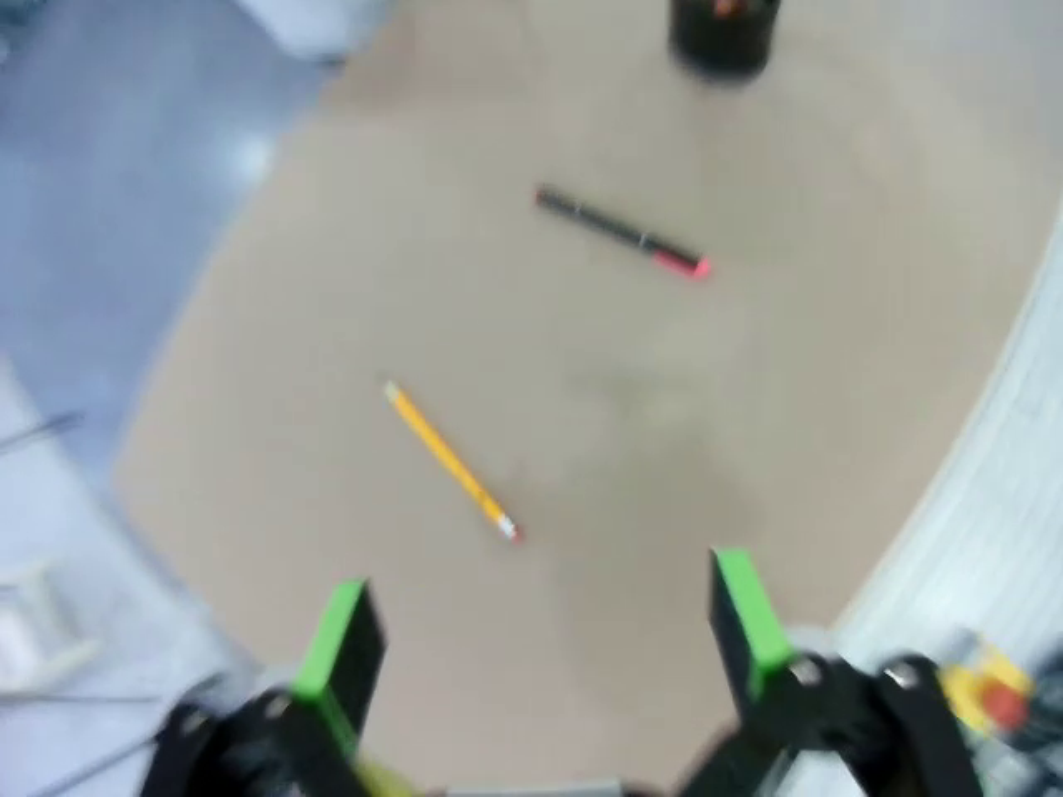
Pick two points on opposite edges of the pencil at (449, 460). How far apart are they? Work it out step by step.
True span ≈ 15.3 cm
Edge pixels: (385, 384), (518, 541)
Span in pixels = √((518 - 385)² + (541 - 384)²) = 206 px
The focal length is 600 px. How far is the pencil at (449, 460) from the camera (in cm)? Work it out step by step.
Distance from the camera = focal length × true span / span in pixels = 600 × 15.3 / 206 = 44.6 cm
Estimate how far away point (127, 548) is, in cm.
166.4
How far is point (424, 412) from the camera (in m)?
0.443
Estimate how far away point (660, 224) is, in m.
0.410
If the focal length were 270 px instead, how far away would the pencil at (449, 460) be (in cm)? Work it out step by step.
Distance from the camera = focal length × true span / span in pixels = 270 × 15.3 / 206 = 20.1 cm
